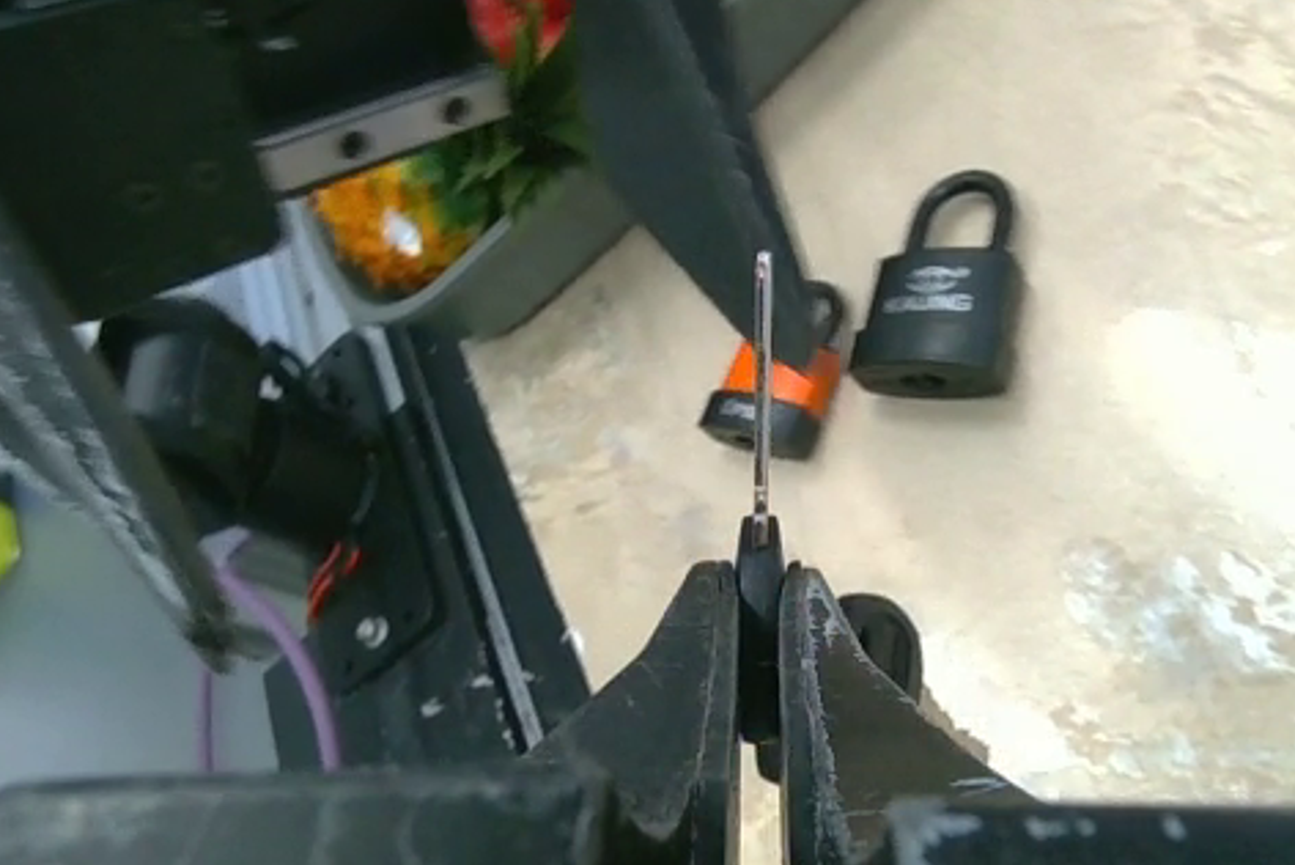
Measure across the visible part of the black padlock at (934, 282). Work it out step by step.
True size ≈ 5.1 cm
Endpoints: (878, 276), (1019, 293)
Apparent size = √((1019 - 878)² + (293 - 276)²) = 142 px
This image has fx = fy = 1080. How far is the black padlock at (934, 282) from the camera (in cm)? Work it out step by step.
Distance from the camera = focal length · true size / apparent size = 1080 · 5.1 / 142 = 38.8 cm
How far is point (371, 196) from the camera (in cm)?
46.7
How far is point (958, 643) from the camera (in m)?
0.354
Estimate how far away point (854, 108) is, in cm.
46.1
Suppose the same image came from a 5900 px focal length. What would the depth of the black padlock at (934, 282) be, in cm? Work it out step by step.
Distance from the camera = focal length · true size / apparent size = 5900 · 5.1 / 142 = 211.9 cm
